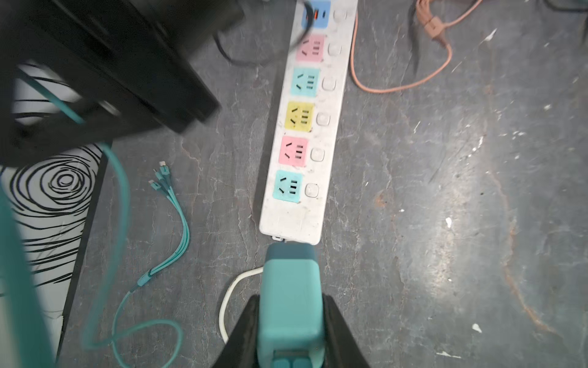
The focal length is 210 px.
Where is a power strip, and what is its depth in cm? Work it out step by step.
Location: (309, 111)
Opposite edges: (278, 113), (338, 123)
Size in pixels = sqrt((338 - 278)^2 + (123 - 113)^2) = 61 px
Actual size ≈ 7.7 cm
Distance = focal length * actual size / size in pixels = 210 * 7.7 / 61 = 26.5 cm
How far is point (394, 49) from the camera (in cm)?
27.4
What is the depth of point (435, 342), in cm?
24.6
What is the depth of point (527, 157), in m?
0.241
